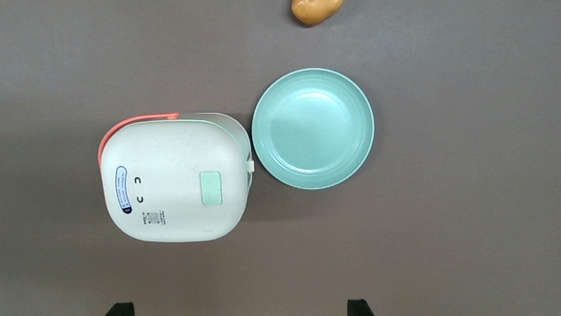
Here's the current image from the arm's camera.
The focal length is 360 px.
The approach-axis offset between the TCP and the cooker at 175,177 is 29.9 centimeters.
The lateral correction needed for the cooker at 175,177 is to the left.
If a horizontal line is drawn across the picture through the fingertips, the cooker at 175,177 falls above it.
